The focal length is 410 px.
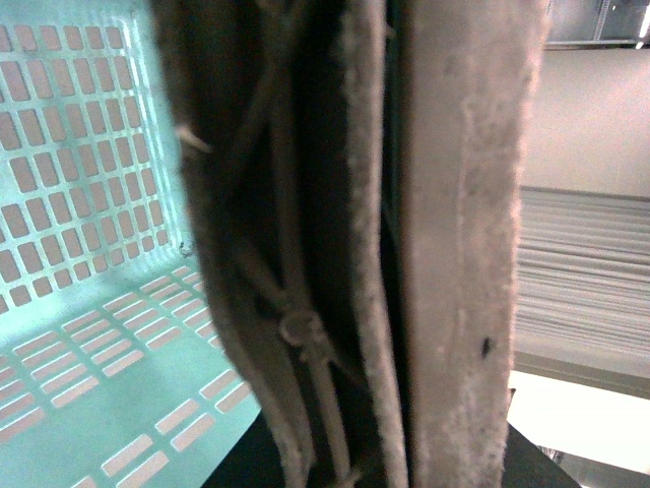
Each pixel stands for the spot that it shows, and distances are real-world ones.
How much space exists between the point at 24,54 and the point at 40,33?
0.052 ft

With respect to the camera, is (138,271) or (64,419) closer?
(64,419)

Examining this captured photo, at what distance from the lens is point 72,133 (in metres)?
0.27

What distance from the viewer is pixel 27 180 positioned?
0.26 meters

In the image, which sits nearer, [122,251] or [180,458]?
[180,458]

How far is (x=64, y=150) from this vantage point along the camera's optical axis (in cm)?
26.9

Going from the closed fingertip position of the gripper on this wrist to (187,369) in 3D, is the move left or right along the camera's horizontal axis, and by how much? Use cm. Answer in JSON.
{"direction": "left", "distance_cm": 9.5}

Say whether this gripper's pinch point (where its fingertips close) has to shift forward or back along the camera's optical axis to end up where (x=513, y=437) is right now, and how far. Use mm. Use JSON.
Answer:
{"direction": "back", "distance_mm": 38}

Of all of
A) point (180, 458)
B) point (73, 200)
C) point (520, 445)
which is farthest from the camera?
point (73, 200)

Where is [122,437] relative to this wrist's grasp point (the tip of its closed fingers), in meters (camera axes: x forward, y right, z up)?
(0.111, -0.116, -0.078)

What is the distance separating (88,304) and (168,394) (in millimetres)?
117

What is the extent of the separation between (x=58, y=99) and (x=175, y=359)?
18.3 cm

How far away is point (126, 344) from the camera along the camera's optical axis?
272 millimetres

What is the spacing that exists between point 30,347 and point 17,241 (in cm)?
7.1

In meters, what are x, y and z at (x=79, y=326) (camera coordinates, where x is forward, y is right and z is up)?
(0.285, -0.173, -0.055)

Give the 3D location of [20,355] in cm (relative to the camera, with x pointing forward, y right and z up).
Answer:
(26.1, -19.7, -6.8)

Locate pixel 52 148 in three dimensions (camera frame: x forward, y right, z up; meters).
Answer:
(0.263, -0.179, 0.066)

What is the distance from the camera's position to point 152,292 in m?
0.32

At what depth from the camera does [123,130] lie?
0.29 meters

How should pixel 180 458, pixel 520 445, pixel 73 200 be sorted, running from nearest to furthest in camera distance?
pixel 520 445 < pixel 180 458 < pixel 73 200

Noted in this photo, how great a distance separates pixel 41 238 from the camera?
271mm

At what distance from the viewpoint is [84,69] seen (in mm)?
265

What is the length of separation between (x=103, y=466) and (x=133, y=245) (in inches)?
6.74

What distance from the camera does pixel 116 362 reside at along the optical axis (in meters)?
0.26

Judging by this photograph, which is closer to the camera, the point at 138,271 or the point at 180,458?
the point at 180,458

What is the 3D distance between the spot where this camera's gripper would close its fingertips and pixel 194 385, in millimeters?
175

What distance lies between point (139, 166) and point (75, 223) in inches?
2.46
